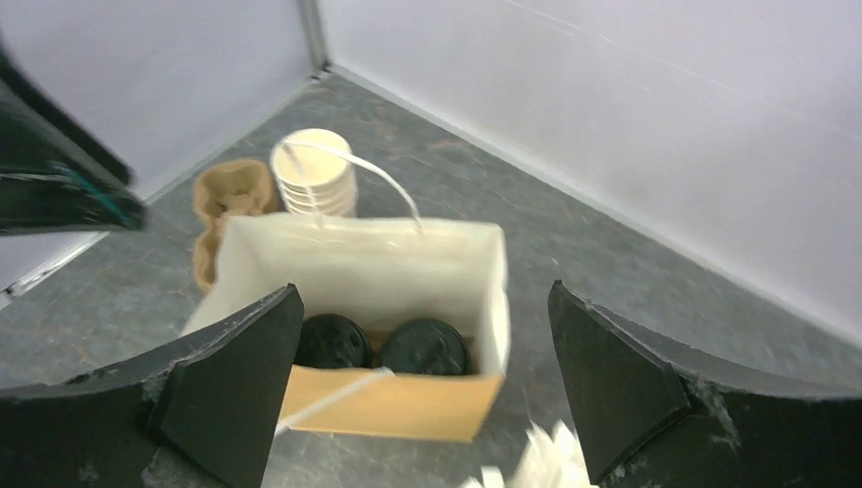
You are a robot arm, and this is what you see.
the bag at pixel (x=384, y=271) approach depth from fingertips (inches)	6
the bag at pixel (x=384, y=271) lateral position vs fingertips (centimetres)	4 left
